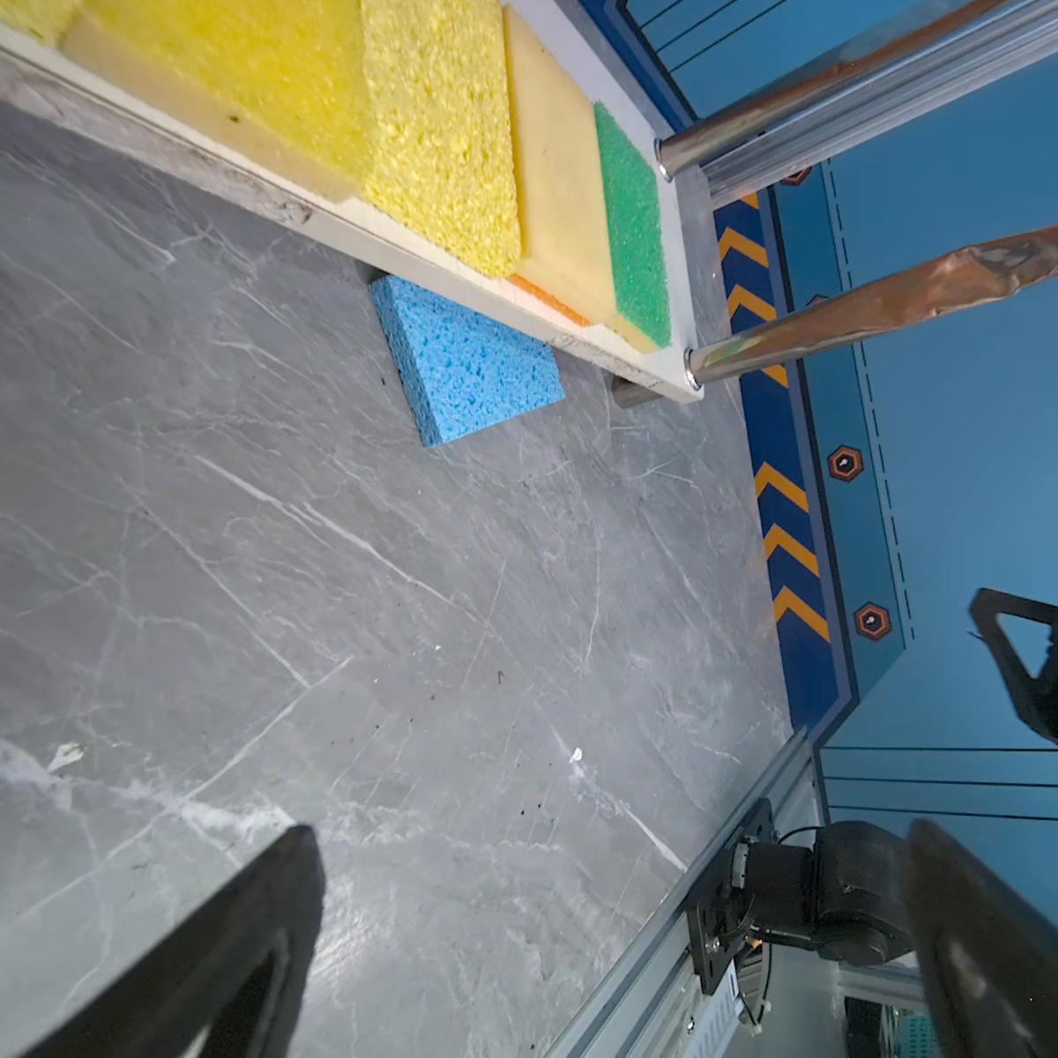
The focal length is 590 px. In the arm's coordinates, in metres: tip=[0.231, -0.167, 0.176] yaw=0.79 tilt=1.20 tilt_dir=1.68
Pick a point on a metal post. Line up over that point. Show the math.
Metal post: at (979, 273)
Spot straight below the gripper: (126, 814)
Offset right in the image: about 0.269 m
Offset up in the image: about 0.263 m
Image right, in the arm's axes = (cos(yaw), sin(yaw)) = (cos(0.79), sin(0.79)) = (0.704, 0.710)
Image up, in the arm's axes = (-sin(yaw), cos(yaw)) = (-0.710, 0.704)
Move = offset right * image right + offset up * image up = 0.269 * (0.704, 0.710) + 0.263 * (-0.710, 0.704) = (0.003, 0.376) m
New position = tip + move = (0.231, -0.167) + (0.003, 0.376) = (0.234, 0.209) m
Length of the move = sqrt(0.003^2 + 0.376^2) = 0.376 m
Lined up already (within 0.02 m)? 0.376 >= 0.02, so no
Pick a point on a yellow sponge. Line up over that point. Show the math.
Yellow sponge: at (355, 93)
Spot straight below the gripper: (126, 814)
Offset right in the image: about -0.020 m (as if seen from straight overhead; perspective puts the point's pixel right of the landing spot)
Offset up in the image: about 0.192 m
Image right, in the arm's axes = (cos(yaw), sin(yaw)) = (cos(0.79), sin(0.79)) = (0.704, 0.710)
Image up, in the arm's axes = (-sin(yaw), cos(yaw)) = (-0.710, 0.704)
Move = offset right * image right + offset up * image up = -0.020 * (0.704, 0.710) + 0.192 * (-0.710, 0.704) = (-0.150, 0.121) m
New position = tip + move = (0.231, -0.167) + (-0.150, 0.121) = (0.081, -0.046) m
Length of the move = sqrt((-0.150)^2 + 0.121^2) = 0.193 m
Lined up already (within 0.02 m)? 0.193 >= 0.02, so no
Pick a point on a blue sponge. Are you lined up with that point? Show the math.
Blue sponge: at (479, 372)
Spot straight below the gripper: (126, 814)
Offset right in the image: about 0.108 m
Offset up in the image: about 0.193 m
Image right, in the arm's axes = (cos(yaw), sin(yaw)) = (cos(0.79), sin(0.79)) = (0.704, 0.710)
Image up, in the arm's axes = (-sin(yaw), cos(yaw)) = (-0.710, 0.704)
Move = offset right * image right + offset up * image up = 0.108 * (0.704, 0.710) + 0.193 * (-0.710, 0.704) = (-0.061, 0.213) m
New position = tip + move = (0.231, -0.167) + (-0.061, 0.213) = (0.170, 0.046) m
Length of the move = sqrt((-0.061)^2 + 0.213^2) = 0.222 m
Lined up (within 0.02 m)? 0.222 >= 0.02, so no
